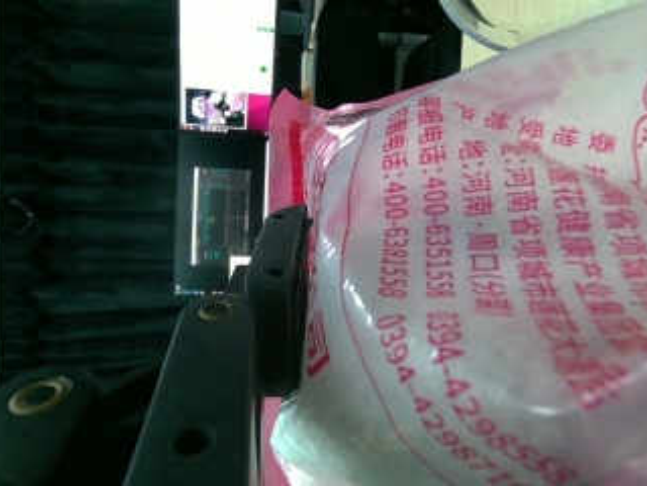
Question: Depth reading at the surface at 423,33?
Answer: 1.54 m

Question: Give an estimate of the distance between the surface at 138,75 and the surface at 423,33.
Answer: 1.26 m

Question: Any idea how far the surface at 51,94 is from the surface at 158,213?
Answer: 0.69 m

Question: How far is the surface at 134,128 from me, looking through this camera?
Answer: 1.99 m

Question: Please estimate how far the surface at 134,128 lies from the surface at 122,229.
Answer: 0.46 m

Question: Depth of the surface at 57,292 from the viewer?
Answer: 2.02 m

